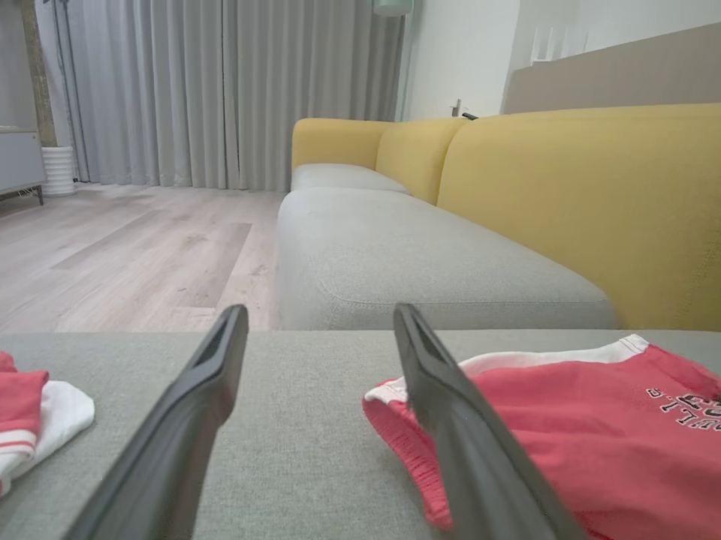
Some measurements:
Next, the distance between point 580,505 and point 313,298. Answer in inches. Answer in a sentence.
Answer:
The actual distance between point 580,505 and point 313,298 is close to 19.3 inches.
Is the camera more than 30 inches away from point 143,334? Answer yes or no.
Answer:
No
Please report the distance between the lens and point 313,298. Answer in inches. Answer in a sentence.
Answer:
Point 313,298 lies at roughly 24.4 inches from the camera.
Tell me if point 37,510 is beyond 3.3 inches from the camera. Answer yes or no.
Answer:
Yes
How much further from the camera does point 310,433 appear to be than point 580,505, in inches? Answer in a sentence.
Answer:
Depth-wise, point 310,433 exceeds point 580,505 by 2.8 inches.
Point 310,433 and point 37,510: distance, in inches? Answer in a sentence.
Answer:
Point 37,510 lies at a distance from point 310,433 of about 6.1 inches.
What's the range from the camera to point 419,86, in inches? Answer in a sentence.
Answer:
Point 419,86 lies at roughly 114.2 inches from the camera.
